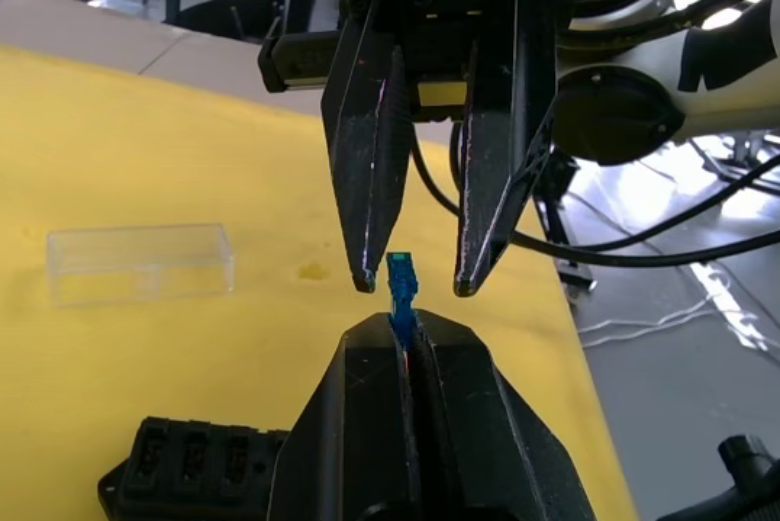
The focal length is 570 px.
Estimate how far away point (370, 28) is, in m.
0.129
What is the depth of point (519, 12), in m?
0.118
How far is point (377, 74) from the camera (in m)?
0.121
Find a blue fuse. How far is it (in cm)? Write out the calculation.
Position in the image: (400, 283)
Edges: (401, 252), (407, 348)
Apparent span = sqrt((407 - 401)^2 + (348 - 252)^2) = 96 px
Physical span ≈ 1.5 cm
Distance = focal length * physical span / apparent span = 570 * 1.5 / 96 = 8.9 cm
